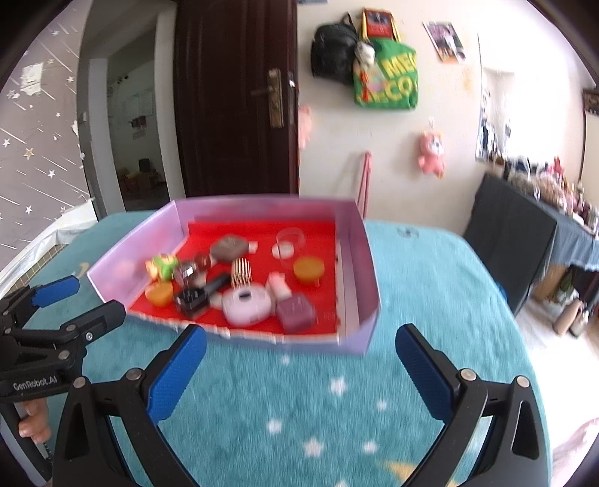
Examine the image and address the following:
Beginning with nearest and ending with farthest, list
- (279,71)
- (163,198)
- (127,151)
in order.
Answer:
(279,71)
(163,198)
(127,151)

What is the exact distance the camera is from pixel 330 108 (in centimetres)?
97.4

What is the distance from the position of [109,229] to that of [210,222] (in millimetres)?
356

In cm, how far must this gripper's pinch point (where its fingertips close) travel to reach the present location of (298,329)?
8.4

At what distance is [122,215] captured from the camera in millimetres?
507

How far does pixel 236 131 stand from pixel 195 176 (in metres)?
0.438

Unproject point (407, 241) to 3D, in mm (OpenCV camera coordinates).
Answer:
(178, -31, 352)

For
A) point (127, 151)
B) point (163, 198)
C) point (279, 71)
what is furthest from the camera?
point (127, 151)

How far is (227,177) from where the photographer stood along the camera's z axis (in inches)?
42.45

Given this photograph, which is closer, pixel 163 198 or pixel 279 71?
pixel 279 71

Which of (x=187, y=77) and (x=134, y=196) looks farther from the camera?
(x=134, y=196)

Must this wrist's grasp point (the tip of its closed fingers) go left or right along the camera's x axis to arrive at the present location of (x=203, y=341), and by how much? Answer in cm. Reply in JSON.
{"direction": "left", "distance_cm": 4.8}

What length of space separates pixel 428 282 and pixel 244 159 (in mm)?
962

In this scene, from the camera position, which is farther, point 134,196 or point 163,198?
point 134,196

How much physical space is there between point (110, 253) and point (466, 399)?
34.1 centimetres

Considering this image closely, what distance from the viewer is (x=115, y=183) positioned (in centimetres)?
166.5

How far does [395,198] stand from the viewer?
1189 mm

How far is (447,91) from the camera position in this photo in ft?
2.549

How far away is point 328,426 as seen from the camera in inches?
5.40

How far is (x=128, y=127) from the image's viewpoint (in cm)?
292.7

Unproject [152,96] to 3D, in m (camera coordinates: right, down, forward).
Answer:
(-2.558, -2.830, 2.600)

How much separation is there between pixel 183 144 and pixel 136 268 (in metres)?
1.179

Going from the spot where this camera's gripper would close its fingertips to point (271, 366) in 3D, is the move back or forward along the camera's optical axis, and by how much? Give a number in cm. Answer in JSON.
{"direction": "forward", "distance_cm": 5.4}

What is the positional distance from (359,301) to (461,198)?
132.1 cm

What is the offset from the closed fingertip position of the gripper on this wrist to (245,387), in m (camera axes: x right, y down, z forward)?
(-0.047, 0.069, 0.036)

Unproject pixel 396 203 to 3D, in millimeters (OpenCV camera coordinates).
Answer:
(551, -319, 1205)

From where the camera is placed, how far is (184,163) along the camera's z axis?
1.181m
